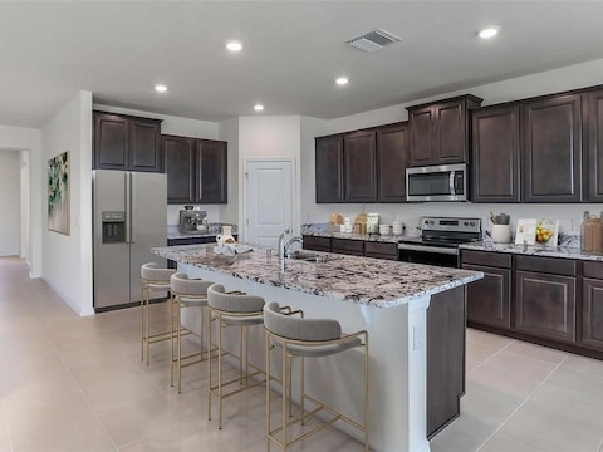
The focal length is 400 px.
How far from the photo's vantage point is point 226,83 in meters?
4.41

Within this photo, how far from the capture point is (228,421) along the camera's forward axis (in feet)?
8.18

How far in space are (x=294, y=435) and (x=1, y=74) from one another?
442 cm

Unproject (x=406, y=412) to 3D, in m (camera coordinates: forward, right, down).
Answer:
(2.03, 0.52, 0.94)

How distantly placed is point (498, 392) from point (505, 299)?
1.29 metres

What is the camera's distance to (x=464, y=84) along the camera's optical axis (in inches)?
178

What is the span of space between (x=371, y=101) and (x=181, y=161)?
281 centimetres

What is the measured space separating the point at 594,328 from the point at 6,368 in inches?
192

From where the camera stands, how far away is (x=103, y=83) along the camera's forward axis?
435 cm

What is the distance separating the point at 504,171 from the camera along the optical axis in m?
4.20

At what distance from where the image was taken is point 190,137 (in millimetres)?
5999

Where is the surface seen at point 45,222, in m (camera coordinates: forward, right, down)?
(6.72, -4.33, -0.05)

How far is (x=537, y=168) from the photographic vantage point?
3980mm

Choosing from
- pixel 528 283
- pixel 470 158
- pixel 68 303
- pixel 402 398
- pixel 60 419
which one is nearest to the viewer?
pixel 402 398

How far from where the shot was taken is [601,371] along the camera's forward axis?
3.26m

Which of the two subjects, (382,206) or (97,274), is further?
(382,206)

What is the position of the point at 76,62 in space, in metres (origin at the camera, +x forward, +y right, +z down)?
(3.69, -2.09, -1.52)

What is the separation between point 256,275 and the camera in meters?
2.44

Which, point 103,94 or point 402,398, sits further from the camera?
point 103,94

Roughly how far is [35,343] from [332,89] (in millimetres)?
4086

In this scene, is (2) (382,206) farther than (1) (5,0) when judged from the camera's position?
Yes

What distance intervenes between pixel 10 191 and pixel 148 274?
8.80 m

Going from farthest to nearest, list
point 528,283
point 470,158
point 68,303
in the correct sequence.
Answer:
1. point 68,303
2. point 470,158
3. point 528,283
